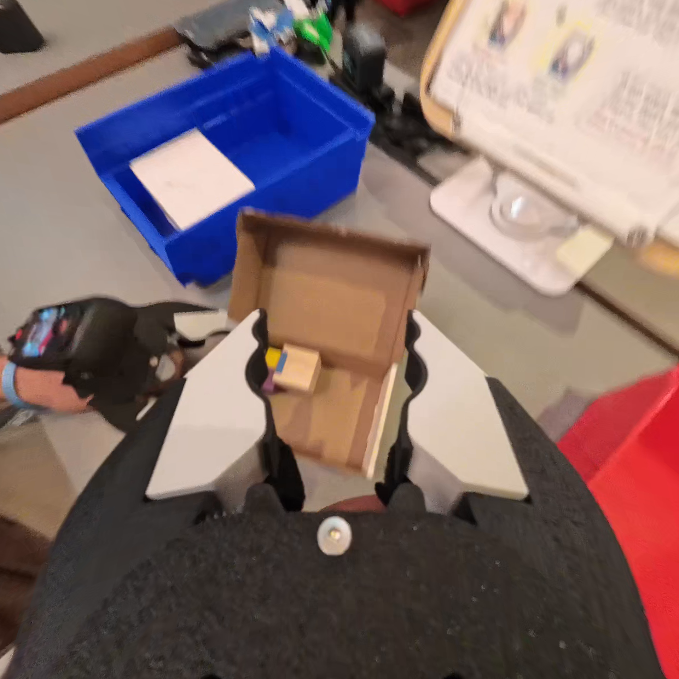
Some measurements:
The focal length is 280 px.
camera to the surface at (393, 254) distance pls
About 9.7 inches.

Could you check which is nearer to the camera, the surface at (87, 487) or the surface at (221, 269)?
The surface at (87, 487).

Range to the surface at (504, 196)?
About 16.4 inches.

